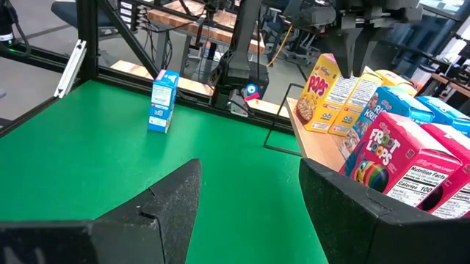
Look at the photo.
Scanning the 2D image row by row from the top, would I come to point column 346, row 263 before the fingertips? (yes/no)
No
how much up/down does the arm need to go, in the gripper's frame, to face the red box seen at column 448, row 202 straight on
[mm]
88mm down
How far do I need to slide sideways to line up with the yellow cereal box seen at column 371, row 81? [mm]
217mm to the right
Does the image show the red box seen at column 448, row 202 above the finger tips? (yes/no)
No
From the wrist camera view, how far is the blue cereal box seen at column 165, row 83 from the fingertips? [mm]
414mm
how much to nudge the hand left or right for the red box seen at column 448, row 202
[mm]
195mm to the right
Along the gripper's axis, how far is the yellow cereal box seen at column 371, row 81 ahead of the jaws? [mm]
300mm
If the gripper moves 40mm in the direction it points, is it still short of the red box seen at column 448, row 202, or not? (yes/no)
Yes
